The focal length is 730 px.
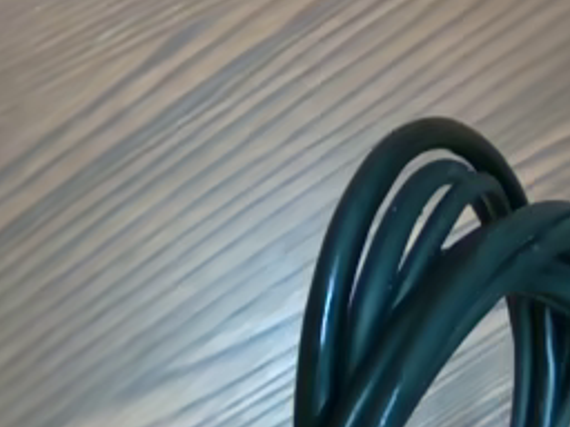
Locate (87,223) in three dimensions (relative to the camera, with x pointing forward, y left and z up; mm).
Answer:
(277, 74, -4)

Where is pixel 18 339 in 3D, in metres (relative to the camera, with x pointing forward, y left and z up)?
(0.261, 0.095, -0.045)

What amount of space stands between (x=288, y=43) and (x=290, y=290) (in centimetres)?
10.6

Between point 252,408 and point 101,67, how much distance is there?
151 mm

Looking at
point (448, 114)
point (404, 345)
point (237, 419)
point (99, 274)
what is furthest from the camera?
point (448, 114)

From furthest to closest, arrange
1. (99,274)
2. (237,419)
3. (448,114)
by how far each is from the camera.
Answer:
(448,114) → (99,274) → (237,419)

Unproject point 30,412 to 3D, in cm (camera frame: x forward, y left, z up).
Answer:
(25.0, 8.8, -6.9)

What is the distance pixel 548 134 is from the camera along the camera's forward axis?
28.4 cm

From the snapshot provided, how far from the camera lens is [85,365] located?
0.256 metres

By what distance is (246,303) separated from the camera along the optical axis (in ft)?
0.861

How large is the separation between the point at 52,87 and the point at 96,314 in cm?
9.8

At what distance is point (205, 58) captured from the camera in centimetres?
30.3

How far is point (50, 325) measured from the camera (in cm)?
26.2

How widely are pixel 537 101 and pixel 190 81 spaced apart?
0.140 m

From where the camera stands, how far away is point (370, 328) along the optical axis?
0.310 feet

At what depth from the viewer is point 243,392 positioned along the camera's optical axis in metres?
0.250

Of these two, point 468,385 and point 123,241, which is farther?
point 123,241

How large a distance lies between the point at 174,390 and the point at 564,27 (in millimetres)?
215

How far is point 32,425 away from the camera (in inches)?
9.79

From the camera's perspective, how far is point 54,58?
0.305m

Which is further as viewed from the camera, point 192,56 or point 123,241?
point 192,56

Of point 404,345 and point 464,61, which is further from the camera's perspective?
point 464,61

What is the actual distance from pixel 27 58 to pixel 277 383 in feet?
0.553
